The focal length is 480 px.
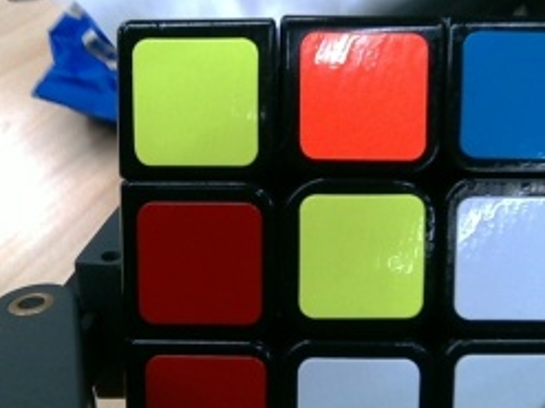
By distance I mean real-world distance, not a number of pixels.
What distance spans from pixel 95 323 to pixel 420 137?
0.06m

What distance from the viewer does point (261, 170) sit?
0.07 meters

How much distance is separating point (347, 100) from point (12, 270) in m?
0.18

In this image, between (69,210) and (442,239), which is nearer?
(442,239)

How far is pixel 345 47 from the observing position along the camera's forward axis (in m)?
0.07

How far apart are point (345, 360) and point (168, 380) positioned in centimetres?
2.7

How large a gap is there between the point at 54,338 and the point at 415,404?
0.05 metres

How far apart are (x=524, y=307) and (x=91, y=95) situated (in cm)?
21.5

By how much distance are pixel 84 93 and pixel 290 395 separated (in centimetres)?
20.2

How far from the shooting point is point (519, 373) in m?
0.07

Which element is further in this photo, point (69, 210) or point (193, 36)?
point (69, 210)

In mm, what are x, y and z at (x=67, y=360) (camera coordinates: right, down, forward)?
(-27, 20, 62)

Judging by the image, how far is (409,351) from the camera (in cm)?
6.9

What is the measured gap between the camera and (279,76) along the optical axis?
6.7 centimetres

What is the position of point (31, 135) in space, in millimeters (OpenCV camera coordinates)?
(-134, -38, 266)

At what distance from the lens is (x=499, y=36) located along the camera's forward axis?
0.06 meters

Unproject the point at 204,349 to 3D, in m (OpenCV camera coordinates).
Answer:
(-0.010, 0.022, 0.072)

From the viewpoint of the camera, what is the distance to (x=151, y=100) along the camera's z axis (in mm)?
68

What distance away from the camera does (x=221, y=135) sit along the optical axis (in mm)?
68

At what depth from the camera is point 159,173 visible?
0.07 meters

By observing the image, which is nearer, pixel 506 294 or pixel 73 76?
pixel 506 294
